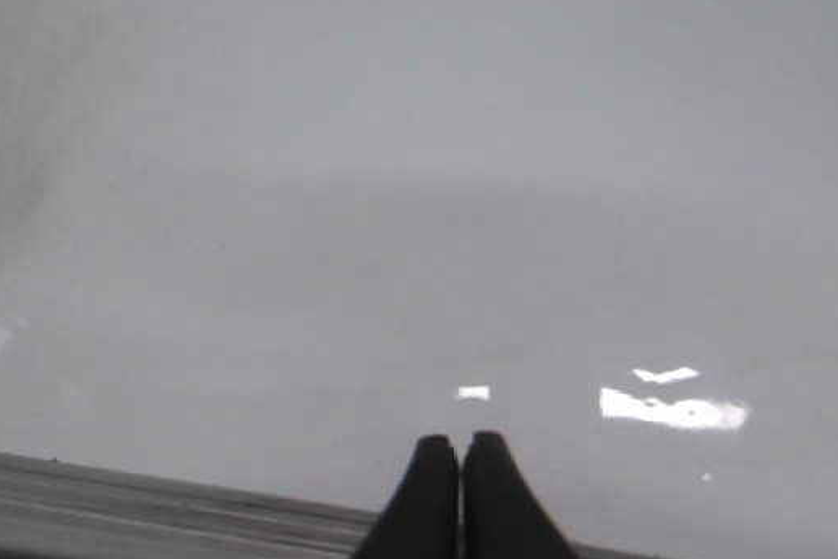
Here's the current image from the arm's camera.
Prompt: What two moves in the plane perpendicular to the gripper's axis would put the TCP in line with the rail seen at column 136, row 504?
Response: 64 millimetres to the left, 25 millimetres down

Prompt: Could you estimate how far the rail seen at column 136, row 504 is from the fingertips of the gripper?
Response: 76 millimetres

